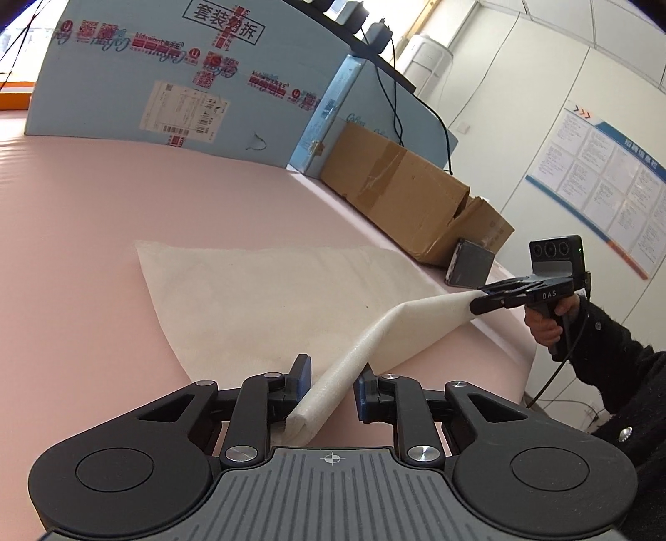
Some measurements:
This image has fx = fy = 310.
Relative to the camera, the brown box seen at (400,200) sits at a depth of 0.482 m.
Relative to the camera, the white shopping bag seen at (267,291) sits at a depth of 0.220 m.
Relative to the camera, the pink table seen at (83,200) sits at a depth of 0.187 m.
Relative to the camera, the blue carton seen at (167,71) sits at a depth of 0.299 m.
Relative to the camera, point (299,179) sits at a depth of 0.552 m.
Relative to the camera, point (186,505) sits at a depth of 0.042 m.
